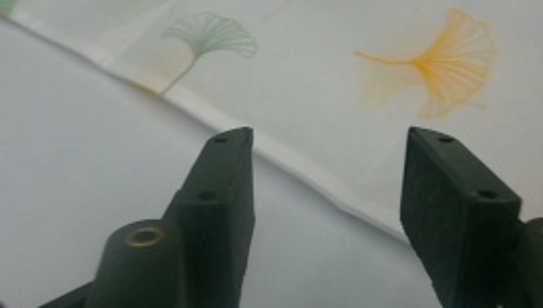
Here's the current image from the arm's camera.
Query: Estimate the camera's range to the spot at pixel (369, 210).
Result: It's roughly 16.4 centimeters from the lens.
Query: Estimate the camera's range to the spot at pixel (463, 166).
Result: It's roughly 8.7 centimeters from the lens.
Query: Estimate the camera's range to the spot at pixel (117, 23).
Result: It's roughly 28.3 centimeters from the lens.
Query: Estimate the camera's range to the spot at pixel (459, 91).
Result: It's roughly 19.1 centimeters from the lens.
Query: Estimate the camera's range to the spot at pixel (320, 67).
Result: It's roughly 21.7 centimeters from the lens.
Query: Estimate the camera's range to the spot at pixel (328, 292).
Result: It's roughly 15.2 centimeters from the lens.
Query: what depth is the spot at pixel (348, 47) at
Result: It's 22.2 centimeters away.
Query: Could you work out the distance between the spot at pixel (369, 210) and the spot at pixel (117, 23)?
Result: Just about 20.6 centimeters.
